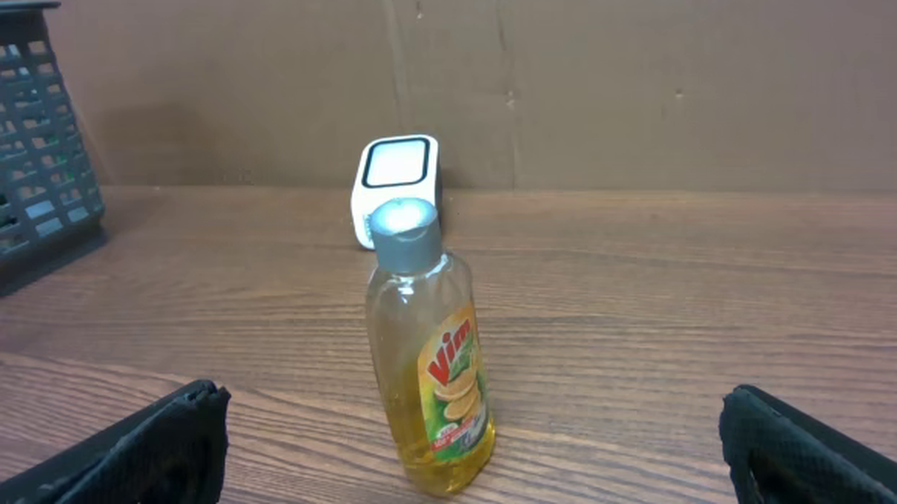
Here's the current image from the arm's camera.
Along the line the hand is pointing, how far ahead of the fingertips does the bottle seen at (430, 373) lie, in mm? 111
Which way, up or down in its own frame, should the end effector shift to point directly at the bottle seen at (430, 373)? down
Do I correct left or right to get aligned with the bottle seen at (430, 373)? left
